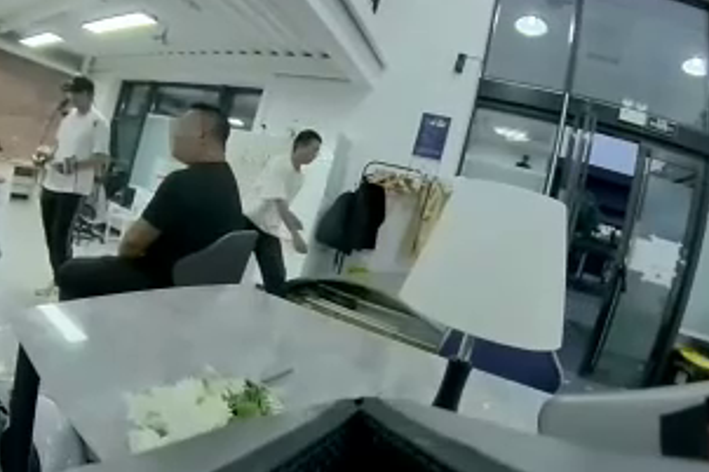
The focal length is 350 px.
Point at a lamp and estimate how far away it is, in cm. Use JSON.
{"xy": [489, 273], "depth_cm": 36.0}
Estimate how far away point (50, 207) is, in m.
2.432
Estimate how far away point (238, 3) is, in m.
2.901
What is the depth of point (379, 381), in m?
0.609
